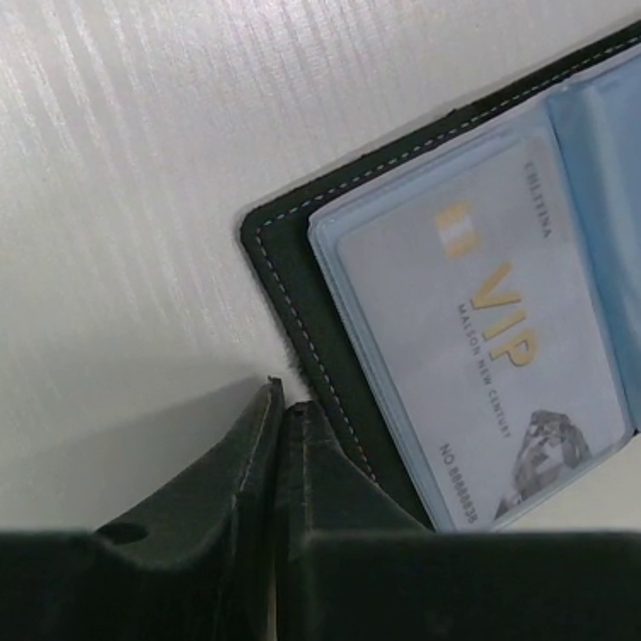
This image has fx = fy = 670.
### The silvery credit card marked VIP near x=485, y=324 sideways from the fingers: how far?
A. left: 45 millimeters
B. right: 45 millimeters
B

### What's the remaining forward stroke to the silvery credit card marked VIP near x=485, y=324?
A. 39 millimeters
B. 8 millimeters
C. 18 millimeters
C

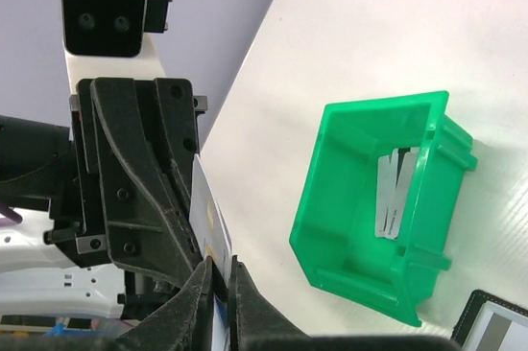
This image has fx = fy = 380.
### The card sideways from the fingers: how far?
left: 4 millimeters

### What's the remaining forward stroke to the card?
A. 144 millimeters
B. 72 millimeters
C. 18 millimeters
D. 36 millimeters
C

